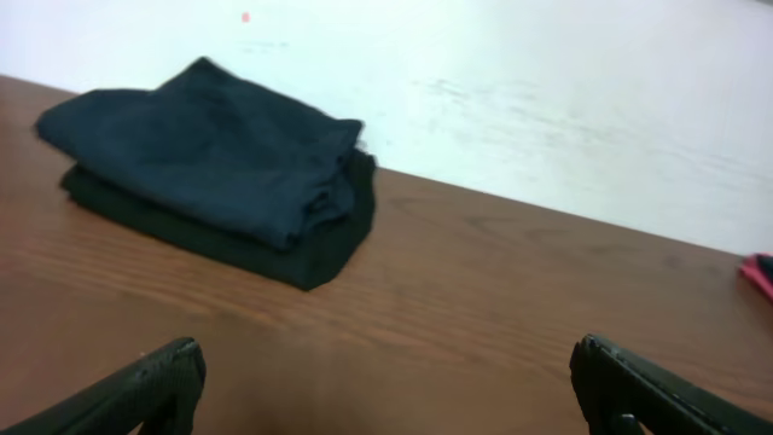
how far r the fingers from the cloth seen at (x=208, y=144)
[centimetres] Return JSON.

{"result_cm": 38.8}

